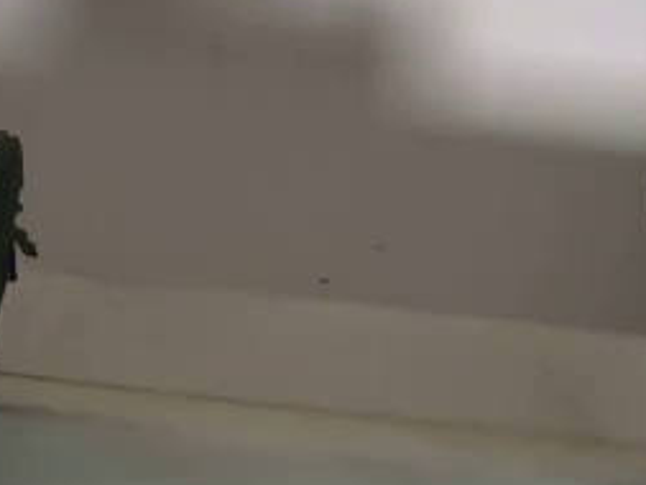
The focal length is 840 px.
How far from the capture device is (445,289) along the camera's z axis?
0.949 feet

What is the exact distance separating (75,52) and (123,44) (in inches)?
0.67

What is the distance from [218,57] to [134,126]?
3.8 centimetres

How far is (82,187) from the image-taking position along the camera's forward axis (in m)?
0.281

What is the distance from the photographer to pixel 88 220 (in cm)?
28.1

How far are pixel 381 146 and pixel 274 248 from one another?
52mm

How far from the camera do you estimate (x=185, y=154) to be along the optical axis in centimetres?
28.6

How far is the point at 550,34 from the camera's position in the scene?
0.302m

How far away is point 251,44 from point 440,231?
93 mm

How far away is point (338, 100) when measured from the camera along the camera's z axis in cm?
29.3

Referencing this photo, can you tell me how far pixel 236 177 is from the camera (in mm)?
287

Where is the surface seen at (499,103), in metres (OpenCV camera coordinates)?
(0.062, -0.050, 0.298)

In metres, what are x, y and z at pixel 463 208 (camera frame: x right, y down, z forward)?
(0.049, -0.012, 0.294)

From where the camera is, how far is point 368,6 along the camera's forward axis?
0.974 feet

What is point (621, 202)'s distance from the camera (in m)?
0.298

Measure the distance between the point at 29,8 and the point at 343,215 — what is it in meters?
0.132

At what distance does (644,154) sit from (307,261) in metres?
0.126

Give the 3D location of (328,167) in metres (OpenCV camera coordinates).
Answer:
(0.001, -0.026, 0.291)
